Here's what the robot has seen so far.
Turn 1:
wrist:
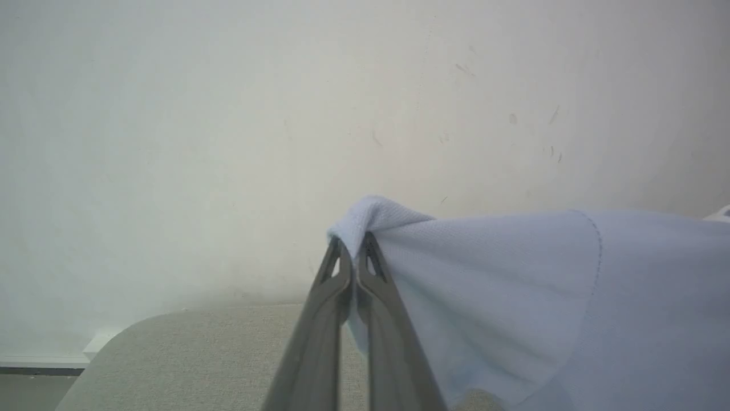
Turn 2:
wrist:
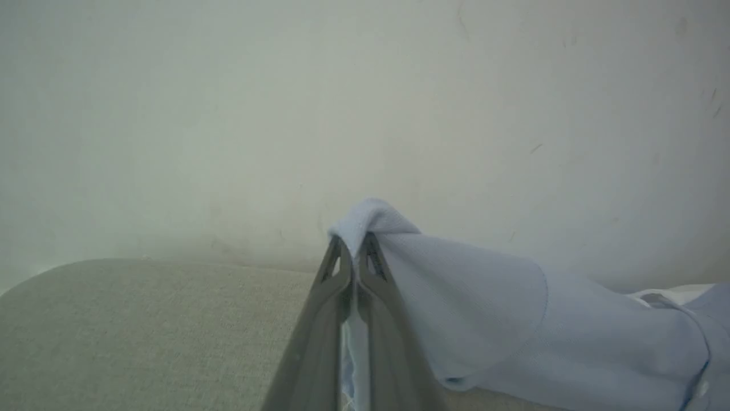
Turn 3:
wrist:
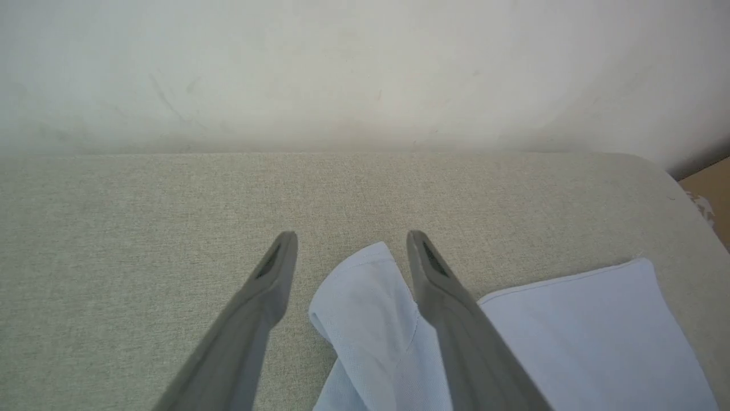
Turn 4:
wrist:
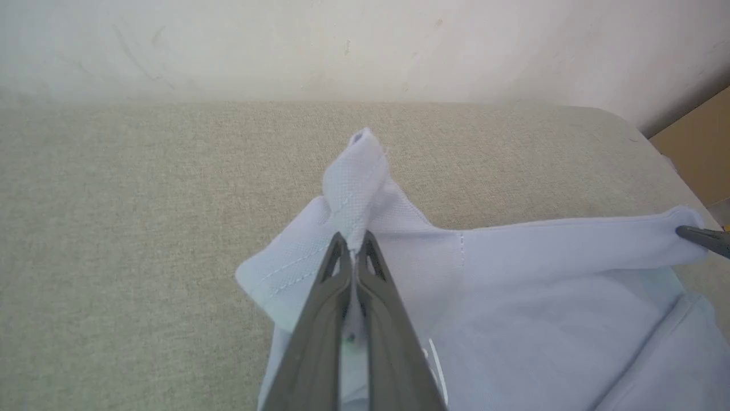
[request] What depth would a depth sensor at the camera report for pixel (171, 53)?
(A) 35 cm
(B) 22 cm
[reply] (A)
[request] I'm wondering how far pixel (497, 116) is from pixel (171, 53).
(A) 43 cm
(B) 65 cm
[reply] (A)
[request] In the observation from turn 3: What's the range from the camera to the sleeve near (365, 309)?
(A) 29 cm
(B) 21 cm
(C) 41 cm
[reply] (B)
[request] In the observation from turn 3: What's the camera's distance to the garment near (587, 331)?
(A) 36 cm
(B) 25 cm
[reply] (B)
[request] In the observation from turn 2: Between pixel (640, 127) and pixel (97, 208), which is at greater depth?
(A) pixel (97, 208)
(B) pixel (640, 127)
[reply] (A)
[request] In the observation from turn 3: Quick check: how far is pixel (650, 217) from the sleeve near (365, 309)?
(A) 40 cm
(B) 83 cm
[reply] (A)
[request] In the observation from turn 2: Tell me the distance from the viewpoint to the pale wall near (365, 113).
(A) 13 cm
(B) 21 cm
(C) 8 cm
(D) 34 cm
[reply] (D)
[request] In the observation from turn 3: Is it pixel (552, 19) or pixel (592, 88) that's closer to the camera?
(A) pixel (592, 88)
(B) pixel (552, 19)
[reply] (B)
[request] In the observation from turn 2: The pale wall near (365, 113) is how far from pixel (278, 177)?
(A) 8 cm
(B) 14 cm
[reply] (B)
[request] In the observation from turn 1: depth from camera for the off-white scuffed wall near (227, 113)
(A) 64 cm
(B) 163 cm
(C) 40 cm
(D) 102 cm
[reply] (C)
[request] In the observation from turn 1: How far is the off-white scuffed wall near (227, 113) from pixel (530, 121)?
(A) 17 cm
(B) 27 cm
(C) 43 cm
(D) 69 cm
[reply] (C)
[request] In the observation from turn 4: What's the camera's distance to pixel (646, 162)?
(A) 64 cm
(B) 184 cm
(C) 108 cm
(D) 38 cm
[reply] (D)
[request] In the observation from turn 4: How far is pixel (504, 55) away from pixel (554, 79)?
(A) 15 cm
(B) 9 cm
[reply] (A)
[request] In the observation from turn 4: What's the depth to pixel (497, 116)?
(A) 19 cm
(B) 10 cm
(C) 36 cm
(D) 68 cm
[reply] (C)
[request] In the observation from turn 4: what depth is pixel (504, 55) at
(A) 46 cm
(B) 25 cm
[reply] (A)
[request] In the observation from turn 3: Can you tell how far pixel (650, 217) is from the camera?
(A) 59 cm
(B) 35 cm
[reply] (B)
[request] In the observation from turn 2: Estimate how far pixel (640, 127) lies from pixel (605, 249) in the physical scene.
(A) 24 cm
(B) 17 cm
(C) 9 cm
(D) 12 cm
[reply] (B)
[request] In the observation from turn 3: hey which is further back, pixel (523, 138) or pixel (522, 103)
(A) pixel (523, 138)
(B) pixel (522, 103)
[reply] (A)
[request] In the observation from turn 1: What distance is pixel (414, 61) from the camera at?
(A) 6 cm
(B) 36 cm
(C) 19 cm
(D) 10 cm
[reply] (B)
